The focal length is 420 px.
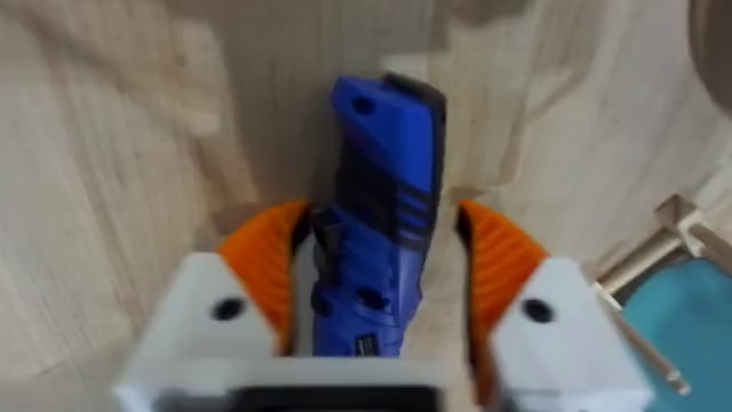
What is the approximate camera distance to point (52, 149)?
0.516ft

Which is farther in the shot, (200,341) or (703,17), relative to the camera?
(703,17)

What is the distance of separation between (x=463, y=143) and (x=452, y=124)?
0.041 feet

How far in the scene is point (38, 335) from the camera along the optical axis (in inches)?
7.87

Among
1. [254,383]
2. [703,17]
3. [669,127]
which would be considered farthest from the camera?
[669,127]

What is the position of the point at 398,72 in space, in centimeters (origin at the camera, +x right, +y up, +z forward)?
(1.1, 5.2, 17.2)

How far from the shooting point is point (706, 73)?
20.5 centimetres

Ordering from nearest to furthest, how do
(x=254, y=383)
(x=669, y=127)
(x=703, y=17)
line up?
1. (x=254, y=383)
2. (x=703, y=17)
3. (x=669, y=127)

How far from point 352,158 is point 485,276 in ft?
0.231

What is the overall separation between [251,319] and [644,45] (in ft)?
0.670

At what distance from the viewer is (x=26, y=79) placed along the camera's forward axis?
0.471ft

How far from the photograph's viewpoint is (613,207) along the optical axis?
0.244m

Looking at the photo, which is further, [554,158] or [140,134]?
[554,158]

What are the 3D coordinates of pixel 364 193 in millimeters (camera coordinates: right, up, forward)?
(-3, 2, 178)

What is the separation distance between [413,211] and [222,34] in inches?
3.94

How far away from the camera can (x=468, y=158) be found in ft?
0.663

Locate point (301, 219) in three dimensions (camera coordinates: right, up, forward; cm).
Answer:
(-3.2, -0.9, 19.0)

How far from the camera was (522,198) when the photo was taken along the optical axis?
224 mm

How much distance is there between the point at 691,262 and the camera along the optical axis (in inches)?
10.50

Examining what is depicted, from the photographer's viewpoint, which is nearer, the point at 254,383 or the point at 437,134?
the point at 254,383

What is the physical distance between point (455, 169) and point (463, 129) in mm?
21

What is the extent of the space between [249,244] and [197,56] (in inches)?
2.83

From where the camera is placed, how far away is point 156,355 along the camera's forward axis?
112mm
